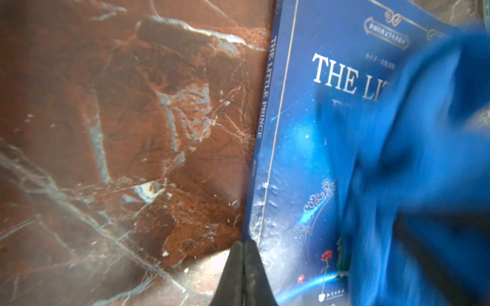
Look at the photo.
Along where the gripper points, the separation between its tips and the book located at x=339, y=47 is 5.7cm.
To face the book located at x=339, y=47 head-on, the hand should translate 5.8cm right and 9.4cm up.
